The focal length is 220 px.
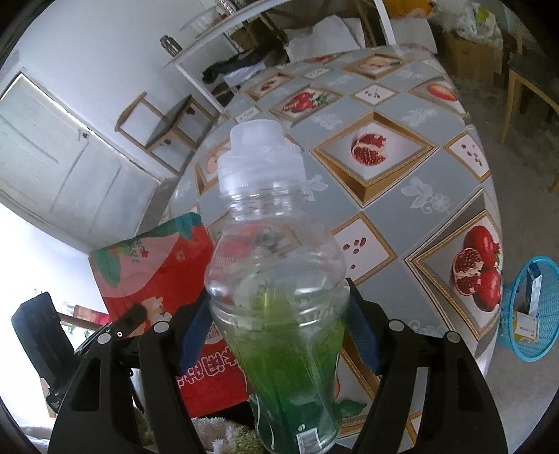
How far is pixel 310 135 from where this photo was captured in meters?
0.321

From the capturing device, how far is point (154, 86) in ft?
4.039

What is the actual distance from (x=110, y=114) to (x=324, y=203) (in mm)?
1725

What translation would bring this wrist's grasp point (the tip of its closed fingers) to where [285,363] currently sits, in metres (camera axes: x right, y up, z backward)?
(0.003, -0.021, 0.049)

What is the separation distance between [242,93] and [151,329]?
668 mm

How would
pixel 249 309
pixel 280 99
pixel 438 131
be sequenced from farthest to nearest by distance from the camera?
pixel 280 99 → pixel 438 131 → pixel 249 309

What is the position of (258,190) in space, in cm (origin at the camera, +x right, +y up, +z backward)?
(-0.7, 1.5, -8.2)

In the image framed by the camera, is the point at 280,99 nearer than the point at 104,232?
Yes

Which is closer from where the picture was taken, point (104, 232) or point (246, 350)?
point (246, 350)

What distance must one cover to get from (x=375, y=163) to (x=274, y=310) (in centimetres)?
23.5

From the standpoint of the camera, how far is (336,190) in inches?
9.97

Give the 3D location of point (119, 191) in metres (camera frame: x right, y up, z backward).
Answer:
(-1.321, 0.326, -1.435)

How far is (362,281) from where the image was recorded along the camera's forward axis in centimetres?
19.4

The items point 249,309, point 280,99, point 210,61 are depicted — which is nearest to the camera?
point 249,309

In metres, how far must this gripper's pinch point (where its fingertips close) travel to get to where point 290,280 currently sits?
0.053

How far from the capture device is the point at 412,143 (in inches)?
8.75

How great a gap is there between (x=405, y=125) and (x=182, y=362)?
34.2cm

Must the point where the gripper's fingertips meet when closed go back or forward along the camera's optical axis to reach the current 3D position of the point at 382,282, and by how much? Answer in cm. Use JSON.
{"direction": "forward", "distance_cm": 5.4}

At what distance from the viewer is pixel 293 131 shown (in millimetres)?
347

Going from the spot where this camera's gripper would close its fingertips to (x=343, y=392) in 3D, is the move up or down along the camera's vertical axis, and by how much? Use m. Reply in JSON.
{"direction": "down", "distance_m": 0.115}

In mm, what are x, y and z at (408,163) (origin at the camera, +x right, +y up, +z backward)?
(159, 80, -215)

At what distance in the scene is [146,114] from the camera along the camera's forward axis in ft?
4.148

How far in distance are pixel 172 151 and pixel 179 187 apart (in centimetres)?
124.2

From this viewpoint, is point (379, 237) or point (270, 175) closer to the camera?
point (270, 175)

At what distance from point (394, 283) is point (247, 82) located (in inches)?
27.99

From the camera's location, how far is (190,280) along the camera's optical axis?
199mm

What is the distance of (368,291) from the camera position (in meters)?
0.186
